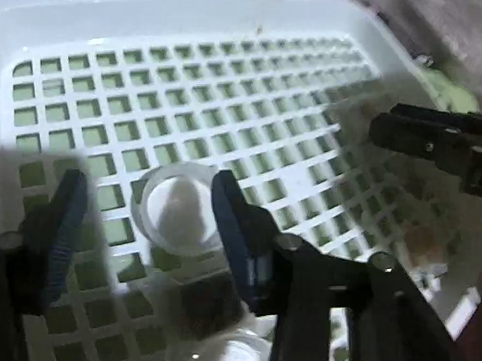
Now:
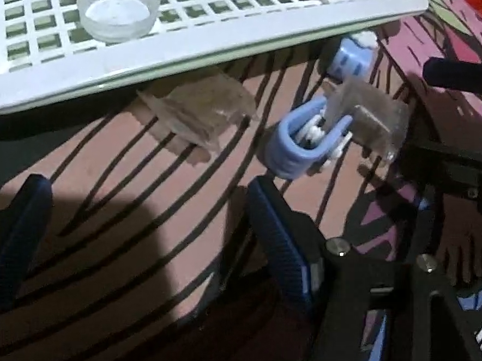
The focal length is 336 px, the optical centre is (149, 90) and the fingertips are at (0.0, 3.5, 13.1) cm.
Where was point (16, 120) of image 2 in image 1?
out of view
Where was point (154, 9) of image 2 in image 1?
[267, 352]
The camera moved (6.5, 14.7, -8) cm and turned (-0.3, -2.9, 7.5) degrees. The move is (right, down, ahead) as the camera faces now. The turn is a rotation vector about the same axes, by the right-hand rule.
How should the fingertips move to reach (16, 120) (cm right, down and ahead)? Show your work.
Match in image 1: out of view, so can't triangulate
Depth: about 14.4 cm
Right of the camera: about -6.1 cm
Down from the camera: about 1.4 cm
Offset = (right, down, depth) - fingertips = (-6.1, 1.4, 14.4) - (0.0, 3.5, 13.1) = (-6.1, -2.1, 1.3) cm
Between the fingers? no
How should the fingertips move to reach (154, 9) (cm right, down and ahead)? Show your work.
Match in image 1: (267, 352)
Lens distortion: too large to triangulate
Depth: about 17.3 cm
Right of the camera = (x - centre x) * depth / focal length = (154 - 149) * 17.3 / 336 = 0.3 cm
Down from the camera = (y - centre y) * depth / focal length = (9 - 90) * 17.3 / 336 = -4.2 cm
Offset = (right, down, depth) - fingertips = (0.3, -4.2, 17.3) - (0.0, 3.5, 13.1) = (0.3, -7.7, 4.2) cm
Between the fingers? no
